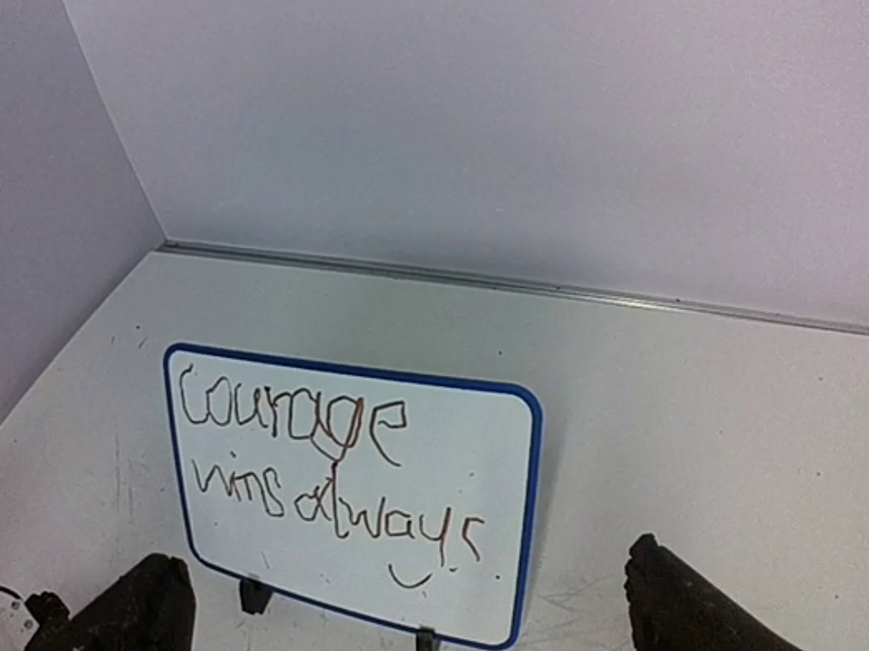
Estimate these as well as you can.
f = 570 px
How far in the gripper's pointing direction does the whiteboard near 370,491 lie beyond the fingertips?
22.5 centimetres from the fingertips.
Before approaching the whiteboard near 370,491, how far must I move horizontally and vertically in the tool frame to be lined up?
You'd move 2.5 centimetres to the left and 20.2 centimetres down.
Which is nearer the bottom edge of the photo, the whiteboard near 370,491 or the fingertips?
The fingertips are closer to the bottom edge than the whiteboard near 370,491.
